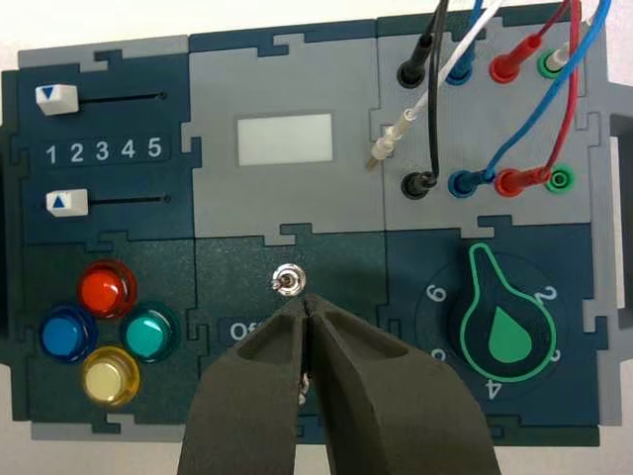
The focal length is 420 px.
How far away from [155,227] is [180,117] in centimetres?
6.3

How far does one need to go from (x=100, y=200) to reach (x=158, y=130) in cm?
5.2

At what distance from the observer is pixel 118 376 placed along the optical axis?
21.5 centimetres

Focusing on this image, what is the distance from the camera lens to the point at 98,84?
0.748 ft

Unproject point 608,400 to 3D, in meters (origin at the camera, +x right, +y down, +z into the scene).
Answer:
(0.145, 0.081, 0.223)

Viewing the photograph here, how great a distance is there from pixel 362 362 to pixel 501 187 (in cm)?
16.4

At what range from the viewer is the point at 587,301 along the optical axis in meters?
0.222

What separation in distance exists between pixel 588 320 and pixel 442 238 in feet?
0.268

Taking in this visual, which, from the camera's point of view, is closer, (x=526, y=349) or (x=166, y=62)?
(x=526, y=349)

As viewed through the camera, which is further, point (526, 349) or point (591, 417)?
point (591, 417)

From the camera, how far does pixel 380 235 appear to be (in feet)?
0.737

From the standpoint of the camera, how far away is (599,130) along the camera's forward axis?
22.1cm

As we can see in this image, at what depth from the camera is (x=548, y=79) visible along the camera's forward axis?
0.222 metres

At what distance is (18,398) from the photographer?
0.757ft

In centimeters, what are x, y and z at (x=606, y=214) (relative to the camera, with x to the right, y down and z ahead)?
(14.4, -1.2, 22.2)

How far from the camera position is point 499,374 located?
201mm

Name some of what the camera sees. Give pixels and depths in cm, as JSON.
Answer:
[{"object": "top switch", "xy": [287, 280], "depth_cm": 22.5}, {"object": "white display", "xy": [285, 140], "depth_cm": 22.6}]
